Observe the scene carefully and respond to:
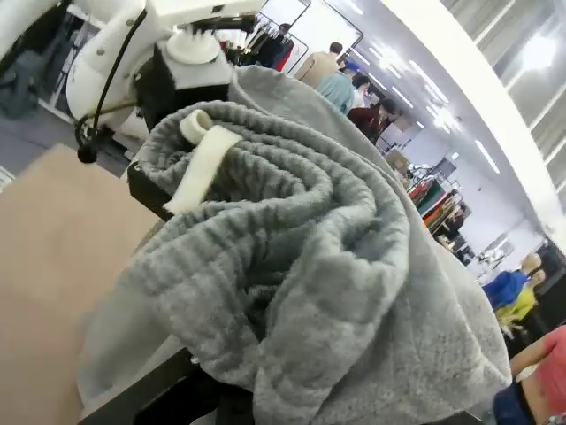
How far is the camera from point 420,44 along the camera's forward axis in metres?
3.43

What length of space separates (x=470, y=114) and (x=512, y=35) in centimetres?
147.4

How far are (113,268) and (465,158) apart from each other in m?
5.70

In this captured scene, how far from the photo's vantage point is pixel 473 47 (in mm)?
3037

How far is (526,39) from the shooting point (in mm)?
2771

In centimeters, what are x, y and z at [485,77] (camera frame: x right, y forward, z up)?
(261.2, 327.2, 183.5)

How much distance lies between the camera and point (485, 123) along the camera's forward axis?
3.82 m

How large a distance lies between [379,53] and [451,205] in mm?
2759

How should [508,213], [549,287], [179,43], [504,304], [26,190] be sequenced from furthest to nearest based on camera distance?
[508,213], [549,287], [504,304], [26,190], [179,43]

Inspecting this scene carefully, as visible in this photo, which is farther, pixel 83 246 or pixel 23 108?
pixel 23 108

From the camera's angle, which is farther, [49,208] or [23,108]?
[23,108]

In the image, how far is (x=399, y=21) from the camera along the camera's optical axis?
327.4cm

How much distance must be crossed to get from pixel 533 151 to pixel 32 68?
5879 millimetres

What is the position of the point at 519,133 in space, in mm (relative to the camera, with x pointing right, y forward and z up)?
(3395, 3590, 1237)

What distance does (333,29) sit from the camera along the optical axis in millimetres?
3701

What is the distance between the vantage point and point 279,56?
3405 millimetres

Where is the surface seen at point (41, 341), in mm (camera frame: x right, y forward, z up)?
(-382, 376, -192)

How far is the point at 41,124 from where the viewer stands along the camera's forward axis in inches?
68.68

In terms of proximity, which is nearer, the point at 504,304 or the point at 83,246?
the point at 83,246

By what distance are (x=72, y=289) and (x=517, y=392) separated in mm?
1688

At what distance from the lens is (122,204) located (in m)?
0.72

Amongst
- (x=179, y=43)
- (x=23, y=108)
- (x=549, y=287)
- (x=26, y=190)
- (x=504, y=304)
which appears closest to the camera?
(x=179, y=43)

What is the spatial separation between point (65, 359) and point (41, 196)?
0.36 metres
